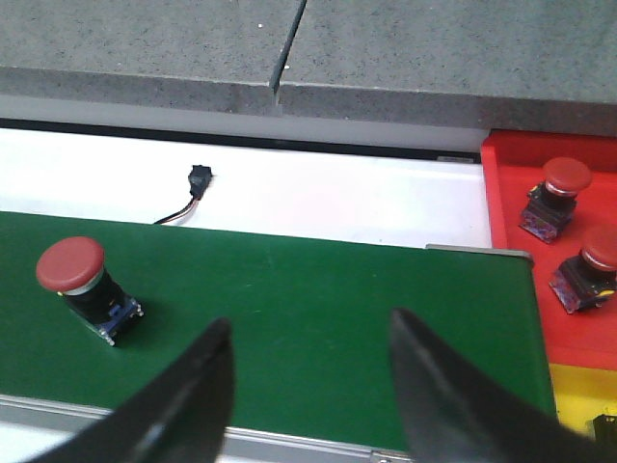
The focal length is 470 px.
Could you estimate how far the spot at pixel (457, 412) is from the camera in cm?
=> 7.3cm
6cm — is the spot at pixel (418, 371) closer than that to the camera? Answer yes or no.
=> no
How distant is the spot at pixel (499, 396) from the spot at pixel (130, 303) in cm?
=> 29.2cm
